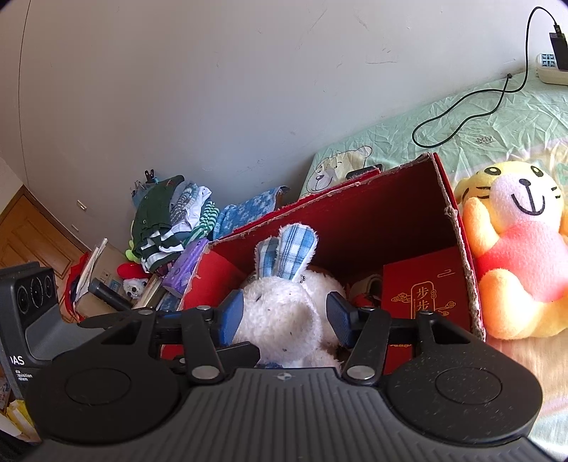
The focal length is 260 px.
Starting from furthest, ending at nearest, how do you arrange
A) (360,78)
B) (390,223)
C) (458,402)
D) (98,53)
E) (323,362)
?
(98,53)
(360,78)
(390,223)
(323,362)
(458,402)

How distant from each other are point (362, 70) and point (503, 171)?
409mm

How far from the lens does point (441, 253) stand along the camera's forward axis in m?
0.211

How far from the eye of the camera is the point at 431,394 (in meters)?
0.045

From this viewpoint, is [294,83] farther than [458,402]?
Yes

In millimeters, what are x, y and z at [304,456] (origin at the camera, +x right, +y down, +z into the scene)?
(3, 39, 34)

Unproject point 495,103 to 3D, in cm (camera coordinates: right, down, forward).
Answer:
(38.0, -22.9, 32.3)

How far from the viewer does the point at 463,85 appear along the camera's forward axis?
40.2 centimetres

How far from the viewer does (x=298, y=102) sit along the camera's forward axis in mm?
569

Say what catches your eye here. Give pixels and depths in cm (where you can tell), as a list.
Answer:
- box [391, 199]: 21.9 cm
- green sheet [497, 117]: 30.6 cm
- yellow tiger plush [515, 245]
- red booklet [426, 284]: 20.4 cm
- rabbit [284, 309]: 17.3 cm

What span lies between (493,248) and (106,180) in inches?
53.73

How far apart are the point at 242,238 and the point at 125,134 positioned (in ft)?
2.594

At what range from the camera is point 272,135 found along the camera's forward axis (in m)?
0.661

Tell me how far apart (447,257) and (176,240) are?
2.128 feet

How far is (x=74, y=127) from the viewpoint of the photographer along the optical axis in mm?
816

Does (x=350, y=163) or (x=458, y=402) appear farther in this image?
(x=350, y=163)

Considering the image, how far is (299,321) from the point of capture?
0.170 meters

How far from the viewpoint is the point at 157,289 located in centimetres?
76.4
